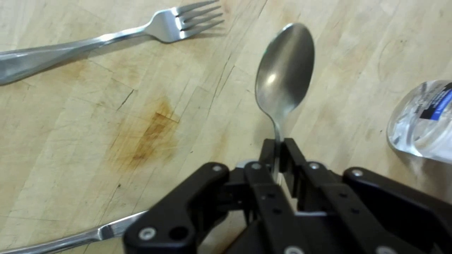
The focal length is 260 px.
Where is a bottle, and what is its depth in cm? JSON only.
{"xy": [419, 125], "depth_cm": 29.8}
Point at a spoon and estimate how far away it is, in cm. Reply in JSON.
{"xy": [286, 66], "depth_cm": 15.5}
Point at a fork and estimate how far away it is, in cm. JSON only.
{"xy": [173, 25], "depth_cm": 22.8}
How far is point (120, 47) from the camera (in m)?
0.22
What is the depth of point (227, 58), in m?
0.25
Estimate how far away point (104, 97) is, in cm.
22.6
